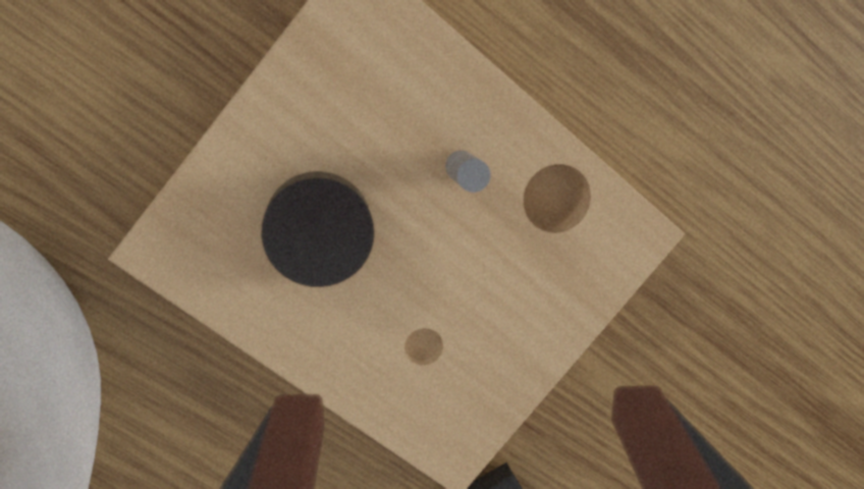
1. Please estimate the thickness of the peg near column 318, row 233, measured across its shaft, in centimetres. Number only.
3.0
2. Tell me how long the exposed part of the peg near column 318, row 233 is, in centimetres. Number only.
1.3
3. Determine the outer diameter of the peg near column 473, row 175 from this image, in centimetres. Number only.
0.9
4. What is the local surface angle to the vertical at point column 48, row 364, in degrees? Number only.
7
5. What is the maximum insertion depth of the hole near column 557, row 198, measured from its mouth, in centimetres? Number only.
1.3
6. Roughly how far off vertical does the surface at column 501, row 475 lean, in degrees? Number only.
1
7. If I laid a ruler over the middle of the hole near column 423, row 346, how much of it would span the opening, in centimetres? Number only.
1.2
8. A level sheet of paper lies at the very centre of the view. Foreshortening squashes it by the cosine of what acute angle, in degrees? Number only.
16
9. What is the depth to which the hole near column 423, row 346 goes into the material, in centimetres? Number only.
0.4
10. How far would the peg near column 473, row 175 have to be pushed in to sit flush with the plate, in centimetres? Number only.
1.9
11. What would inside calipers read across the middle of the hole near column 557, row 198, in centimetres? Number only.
2.1
